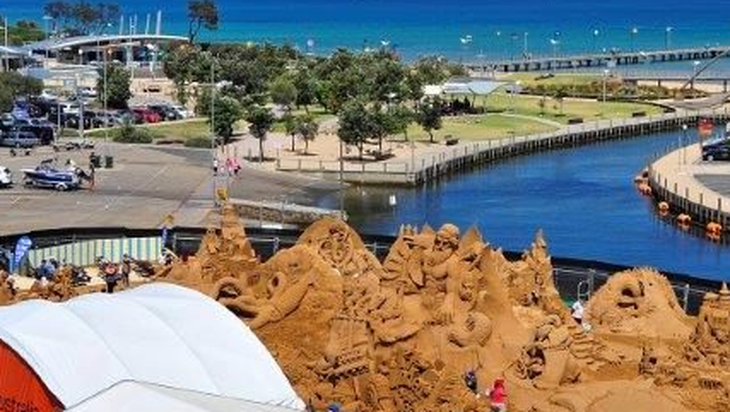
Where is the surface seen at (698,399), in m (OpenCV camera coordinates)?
(6.55, 3.80, 30.64)

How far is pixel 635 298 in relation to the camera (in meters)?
39.1

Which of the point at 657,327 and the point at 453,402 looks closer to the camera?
the point at 453,402

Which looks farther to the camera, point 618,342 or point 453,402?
point 618,342

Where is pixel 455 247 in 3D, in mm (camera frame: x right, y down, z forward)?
(2300, 1044, 39872)

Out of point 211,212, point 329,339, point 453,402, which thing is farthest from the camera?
point 211,212

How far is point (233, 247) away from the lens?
40.5 metres

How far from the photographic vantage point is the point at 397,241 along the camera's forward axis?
42645mm

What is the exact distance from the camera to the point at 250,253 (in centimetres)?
4073

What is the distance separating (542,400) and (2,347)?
11.6m

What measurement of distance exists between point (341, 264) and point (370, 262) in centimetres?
80

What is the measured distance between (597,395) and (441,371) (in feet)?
13.4

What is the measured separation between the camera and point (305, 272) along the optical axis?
37.4m

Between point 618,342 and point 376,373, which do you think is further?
point 618,342

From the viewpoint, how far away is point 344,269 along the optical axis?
40.8 m

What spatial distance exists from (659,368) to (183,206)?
45.4m

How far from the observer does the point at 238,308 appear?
121ft

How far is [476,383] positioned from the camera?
34.2 metres

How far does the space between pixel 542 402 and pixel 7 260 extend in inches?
884

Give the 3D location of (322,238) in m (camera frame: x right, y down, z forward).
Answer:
(-1.15, 0.88, 42.50)

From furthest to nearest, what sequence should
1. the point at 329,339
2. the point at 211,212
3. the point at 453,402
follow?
the point at 211,212 → the point at 329,339 → the point at 453,402

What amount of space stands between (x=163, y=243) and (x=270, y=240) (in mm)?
3951

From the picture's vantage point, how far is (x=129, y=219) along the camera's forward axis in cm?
7037
